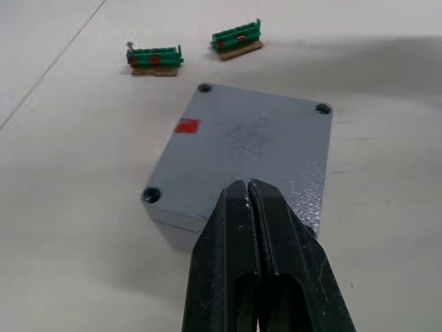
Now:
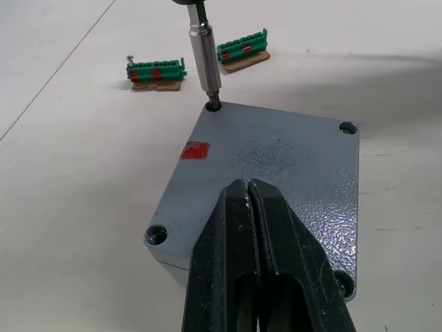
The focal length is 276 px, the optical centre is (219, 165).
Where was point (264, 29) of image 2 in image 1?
[258, 19]
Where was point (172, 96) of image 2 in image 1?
[169, 81]
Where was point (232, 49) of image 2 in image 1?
[227, 38]
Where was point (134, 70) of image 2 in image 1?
[134, 56]
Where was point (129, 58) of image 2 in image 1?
[129, 44]
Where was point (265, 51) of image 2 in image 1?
[258, 40]
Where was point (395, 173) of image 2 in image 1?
[369, 153]
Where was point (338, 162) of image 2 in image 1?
[312, 137]
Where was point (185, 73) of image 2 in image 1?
[182, 60]
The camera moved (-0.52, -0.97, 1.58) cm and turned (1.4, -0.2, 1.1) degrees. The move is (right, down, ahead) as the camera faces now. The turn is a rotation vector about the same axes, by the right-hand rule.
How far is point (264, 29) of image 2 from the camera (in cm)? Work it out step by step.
Match in image 1: (258, 19)
Lens distortion: small
Without the rotation = (258, 19) rotated by (-1.4, 0.2, -1.1) degrees = (256, 27)
Shift in x = 256 - 264 = -8 px, too small to triangulate
Estimated depth ≈ 22.6 cm
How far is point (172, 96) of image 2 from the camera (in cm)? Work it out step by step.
Match in image 1: (169, 81)
Lens distortion: small
Without the rotation = (169, 81) rotated by (-1.4, 0.2, -1.1) degrees = (169, 89)
Shift in y = 89 - 96 = -7 px, too small to triangulate
Estimated depth ≈ 21.3 cm
